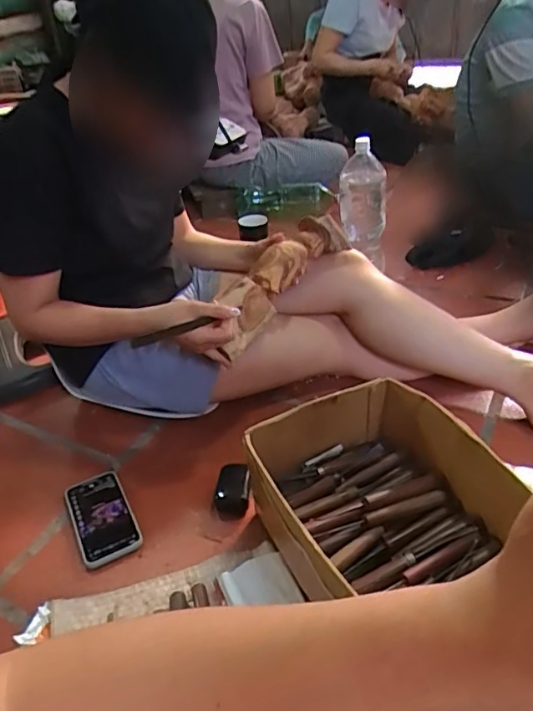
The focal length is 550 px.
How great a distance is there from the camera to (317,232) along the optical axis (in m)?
0.907

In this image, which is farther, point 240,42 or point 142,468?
point 240,42

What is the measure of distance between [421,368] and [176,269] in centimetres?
46.4

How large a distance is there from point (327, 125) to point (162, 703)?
2.084 meters

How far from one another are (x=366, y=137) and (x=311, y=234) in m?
0.347

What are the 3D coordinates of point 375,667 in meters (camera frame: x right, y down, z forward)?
(0.035, 0.099, 0.175)

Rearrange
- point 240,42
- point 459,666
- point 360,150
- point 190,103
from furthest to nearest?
1. point 240,42
2. point 360,150
3. point 190,103
4. point 459,666

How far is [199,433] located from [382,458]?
0.317 metres

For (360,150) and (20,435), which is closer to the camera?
(20,435)

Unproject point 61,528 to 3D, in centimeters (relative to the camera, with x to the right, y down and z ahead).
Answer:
(-28.2, 23.7, 75.7)

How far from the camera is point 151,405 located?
0.920 metres

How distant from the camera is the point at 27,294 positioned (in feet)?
2.629

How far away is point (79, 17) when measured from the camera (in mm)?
719

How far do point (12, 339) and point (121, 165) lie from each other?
0.391 metres

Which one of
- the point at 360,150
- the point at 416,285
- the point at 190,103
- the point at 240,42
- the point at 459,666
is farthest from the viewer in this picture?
the point at 240,42

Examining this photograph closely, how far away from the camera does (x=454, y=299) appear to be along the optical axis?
4.106 ft

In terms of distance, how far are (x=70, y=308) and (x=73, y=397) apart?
224 mm

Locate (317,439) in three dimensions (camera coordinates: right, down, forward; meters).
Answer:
(0.069, 0.113, 0.742)

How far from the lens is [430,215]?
1674 millimetres

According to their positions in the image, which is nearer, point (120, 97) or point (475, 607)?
point (475, 607)

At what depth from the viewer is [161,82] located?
788 mm

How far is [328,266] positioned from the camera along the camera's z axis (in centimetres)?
92.4

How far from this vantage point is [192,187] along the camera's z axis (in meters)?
1.614
